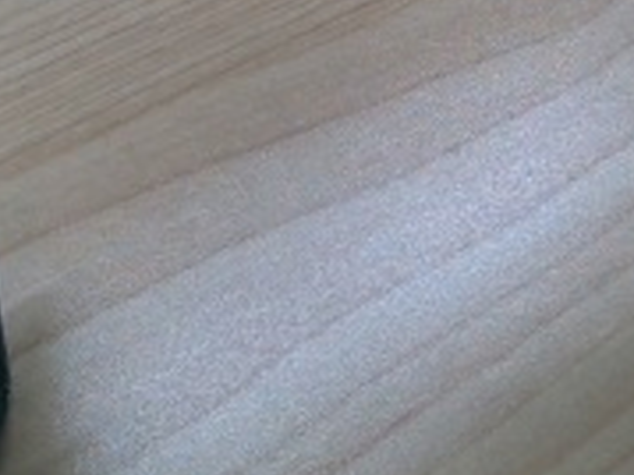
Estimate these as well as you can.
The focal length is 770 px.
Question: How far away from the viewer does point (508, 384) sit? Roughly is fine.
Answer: Roughly 11 cm from the viewpoint.

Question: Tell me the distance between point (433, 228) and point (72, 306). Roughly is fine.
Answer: Straight line: 5 cm.

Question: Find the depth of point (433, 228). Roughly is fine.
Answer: Depth: 11 cm.

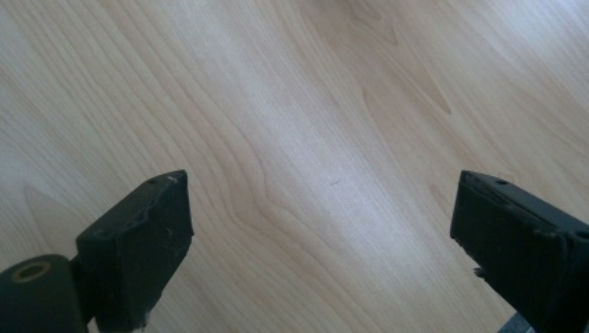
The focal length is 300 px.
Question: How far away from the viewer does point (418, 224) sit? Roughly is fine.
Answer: Roughly 23 cm from the viewpoint.

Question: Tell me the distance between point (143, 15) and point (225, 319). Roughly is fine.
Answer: Straight line: 23 cm.

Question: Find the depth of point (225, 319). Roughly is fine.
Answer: Depth: 20 cm.

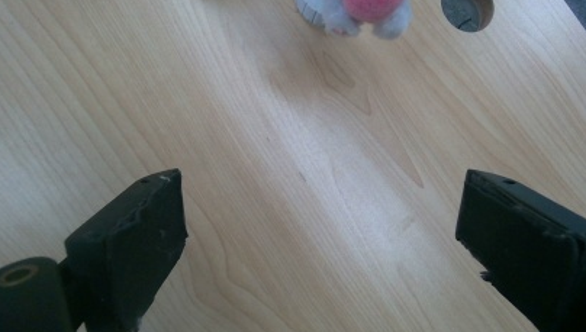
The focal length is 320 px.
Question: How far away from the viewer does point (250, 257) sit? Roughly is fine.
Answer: Roughly 23 cm from the viewpoint.

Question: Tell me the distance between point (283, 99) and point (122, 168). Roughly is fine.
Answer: Straight line: 13 cm.

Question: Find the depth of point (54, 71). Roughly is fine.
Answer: Depth: 22 cm.

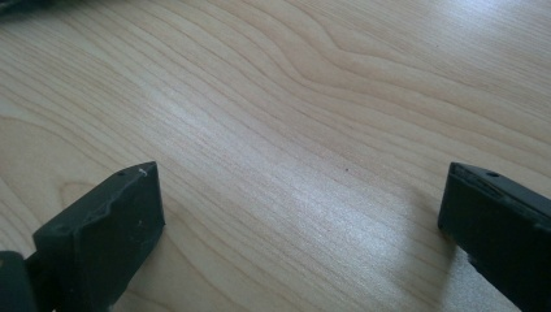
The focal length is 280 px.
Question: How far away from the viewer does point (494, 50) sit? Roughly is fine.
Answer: Roughly 13 cm from the viewpoint.

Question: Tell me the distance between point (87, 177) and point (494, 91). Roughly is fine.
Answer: Straight line: 17 cm.

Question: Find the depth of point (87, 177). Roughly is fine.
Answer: Depth: 11 cm.

